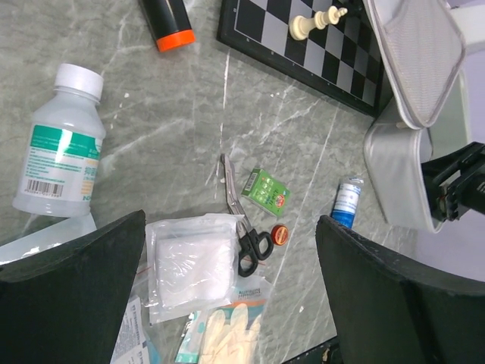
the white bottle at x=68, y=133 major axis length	9.7 cm.
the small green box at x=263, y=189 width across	3.6 cm.
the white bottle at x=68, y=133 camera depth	18.6 cm.
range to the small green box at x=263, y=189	33.9 cm.
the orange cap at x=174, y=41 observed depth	24.2 cm.
